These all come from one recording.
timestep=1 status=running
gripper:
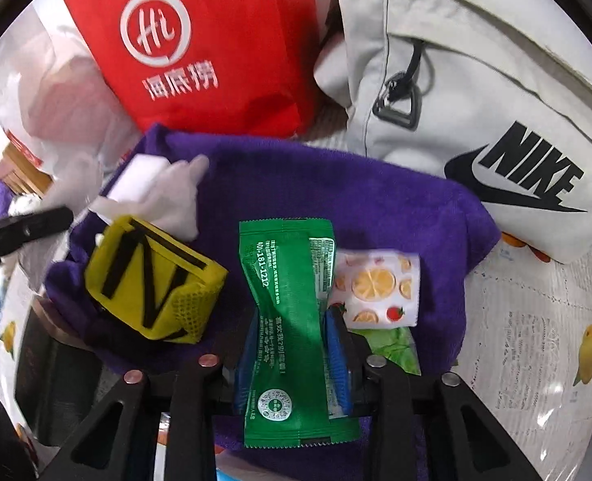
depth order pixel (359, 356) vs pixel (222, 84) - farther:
pixel (222, 84)
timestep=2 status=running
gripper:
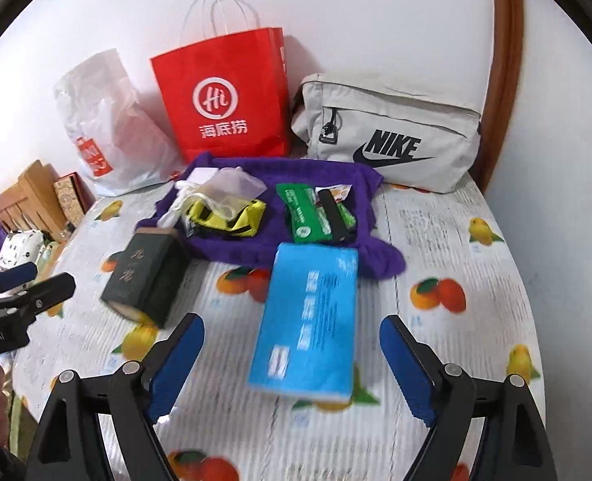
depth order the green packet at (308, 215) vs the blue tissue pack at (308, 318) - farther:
the green packet
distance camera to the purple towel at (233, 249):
31cm
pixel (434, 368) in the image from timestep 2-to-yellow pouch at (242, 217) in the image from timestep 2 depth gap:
28cm
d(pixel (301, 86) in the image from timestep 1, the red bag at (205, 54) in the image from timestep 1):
9cm
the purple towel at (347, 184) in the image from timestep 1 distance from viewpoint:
19cm
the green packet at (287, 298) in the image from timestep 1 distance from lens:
12cm
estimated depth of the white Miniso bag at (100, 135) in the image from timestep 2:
34cm
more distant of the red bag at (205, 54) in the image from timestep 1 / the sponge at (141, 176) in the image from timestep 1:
the sponge
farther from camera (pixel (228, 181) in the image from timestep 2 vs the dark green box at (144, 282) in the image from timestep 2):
pixel (228, 181) in the image from timestep 2
